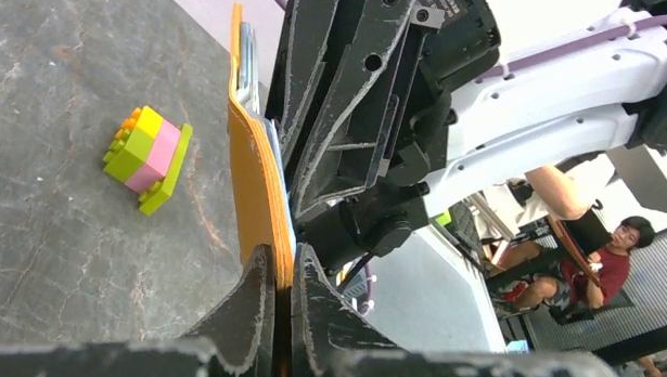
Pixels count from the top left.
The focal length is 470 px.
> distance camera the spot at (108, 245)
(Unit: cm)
32.2 centimeters or so.
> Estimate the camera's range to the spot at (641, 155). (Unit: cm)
About 96.3 centimeters.
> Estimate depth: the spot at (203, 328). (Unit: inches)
About 3.2 inches.
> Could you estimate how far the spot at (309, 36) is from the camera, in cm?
21.5 centimeters.
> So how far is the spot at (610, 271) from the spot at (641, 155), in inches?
Around 109.5 inches.
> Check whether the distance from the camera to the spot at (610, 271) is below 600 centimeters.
yep
